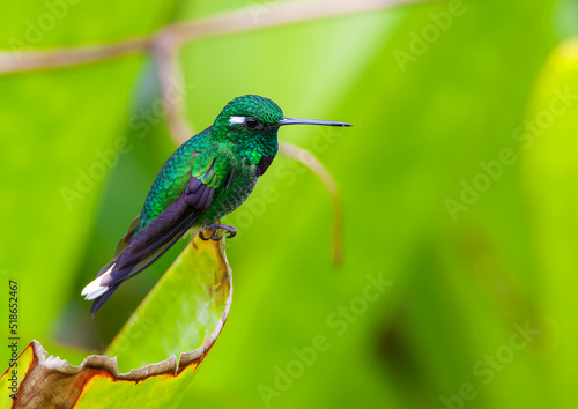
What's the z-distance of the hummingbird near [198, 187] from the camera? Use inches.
11.8 in
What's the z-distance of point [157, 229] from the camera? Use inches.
11.3 in
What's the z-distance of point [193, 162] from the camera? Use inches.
12.2 in
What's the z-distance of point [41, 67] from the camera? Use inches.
16.1 in
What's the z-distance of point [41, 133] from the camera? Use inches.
16.2 in
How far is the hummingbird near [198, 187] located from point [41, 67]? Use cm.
13.4 cm
